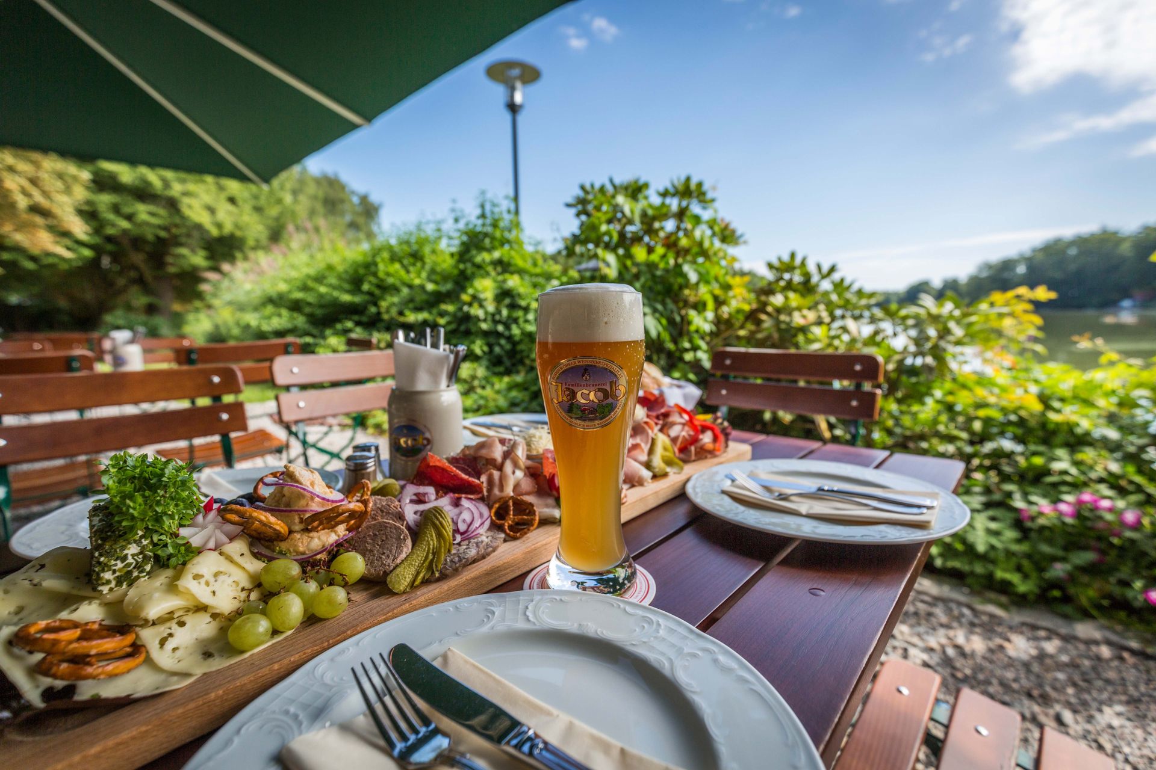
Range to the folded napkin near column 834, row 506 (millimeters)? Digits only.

560

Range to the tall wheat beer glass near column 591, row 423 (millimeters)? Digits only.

472

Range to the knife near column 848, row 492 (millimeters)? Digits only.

579

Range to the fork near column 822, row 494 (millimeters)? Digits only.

582

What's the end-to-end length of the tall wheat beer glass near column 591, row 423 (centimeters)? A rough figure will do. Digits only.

24

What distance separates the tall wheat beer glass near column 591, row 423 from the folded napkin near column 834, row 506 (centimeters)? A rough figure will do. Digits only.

25

